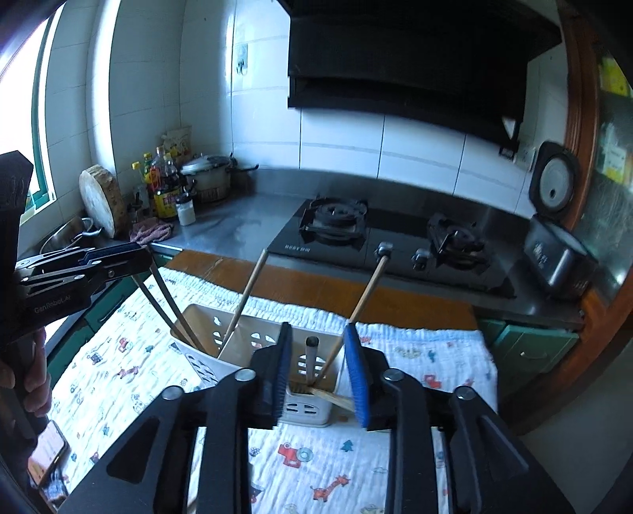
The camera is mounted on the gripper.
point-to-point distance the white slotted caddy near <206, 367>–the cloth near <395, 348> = 31.1 centimetres
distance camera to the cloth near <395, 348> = 40.0 centimetres
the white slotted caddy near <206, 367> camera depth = 24.4 centimetres
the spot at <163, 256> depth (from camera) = 71.3 centimetres
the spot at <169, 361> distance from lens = 35.1 centimetres
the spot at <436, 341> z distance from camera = 41.0 centimetres
